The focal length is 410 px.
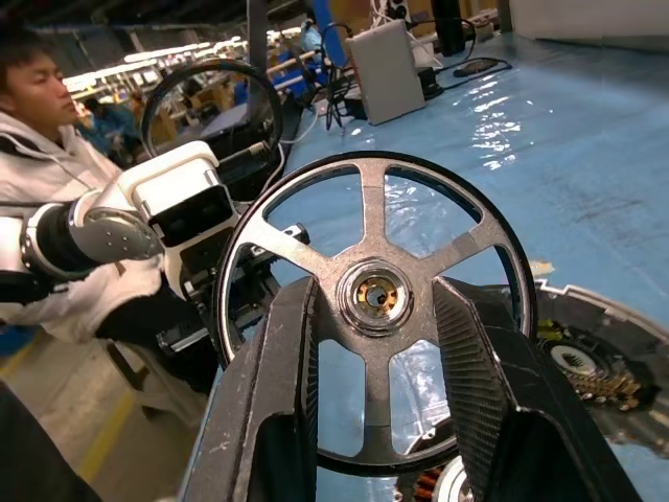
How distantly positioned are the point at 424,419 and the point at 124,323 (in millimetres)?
905

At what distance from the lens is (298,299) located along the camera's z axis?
3.29 inches

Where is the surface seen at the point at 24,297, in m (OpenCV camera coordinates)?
(-0.236, 0.034, 0.315)

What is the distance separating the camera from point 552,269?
1.063 ft

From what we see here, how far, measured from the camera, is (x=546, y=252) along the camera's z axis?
1.130 feet

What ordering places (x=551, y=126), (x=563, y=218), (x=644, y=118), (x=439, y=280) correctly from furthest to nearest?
1. (x=551, y=126)
2. (x=644, y=118)
3. (x=563, y=218)
4. (x=439, y=280)

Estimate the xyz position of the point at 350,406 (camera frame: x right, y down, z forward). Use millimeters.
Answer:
(13, 102, 275)

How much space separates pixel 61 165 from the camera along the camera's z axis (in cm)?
89.9

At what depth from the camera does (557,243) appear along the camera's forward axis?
0.350 metres

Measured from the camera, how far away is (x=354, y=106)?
937mm

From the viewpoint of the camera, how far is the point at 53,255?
0.959 ft

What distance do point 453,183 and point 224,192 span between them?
0.432 ft

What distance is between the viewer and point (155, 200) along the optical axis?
189 mm

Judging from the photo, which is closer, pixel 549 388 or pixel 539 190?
pixel 549 388

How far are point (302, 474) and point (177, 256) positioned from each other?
0.630 feet

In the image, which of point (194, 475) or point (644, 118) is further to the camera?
point (644, 118)

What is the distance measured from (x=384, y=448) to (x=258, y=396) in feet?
0.151
